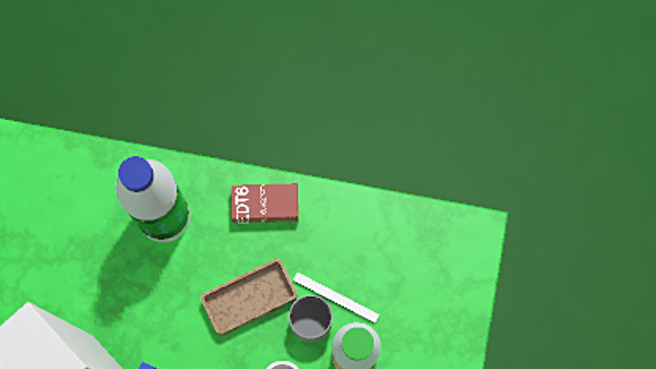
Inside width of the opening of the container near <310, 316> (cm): 4.1
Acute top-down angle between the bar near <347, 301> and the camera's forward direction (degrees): 63
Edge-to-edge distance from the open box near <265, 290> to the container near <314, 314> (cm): 0.5
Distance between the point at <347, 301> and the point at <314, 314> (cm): 3.7
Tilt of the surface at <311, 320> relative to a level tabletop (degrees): 0
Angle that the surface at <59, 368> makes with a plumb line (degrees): 90
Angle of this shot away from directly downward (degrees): 15
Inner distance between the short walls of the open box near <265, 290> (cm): 8.5
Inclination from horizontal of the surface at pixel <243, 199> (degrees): 0
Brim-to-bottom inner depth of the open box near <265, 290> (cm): 1.3
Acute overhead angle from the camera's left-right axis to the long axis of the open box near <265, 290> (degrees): 26
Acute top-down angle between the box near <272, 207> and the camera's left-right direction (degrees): 2
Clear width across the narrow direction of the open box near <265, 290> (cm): 4.0
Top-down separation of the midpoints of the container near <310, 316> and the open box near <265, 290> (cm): 6.8
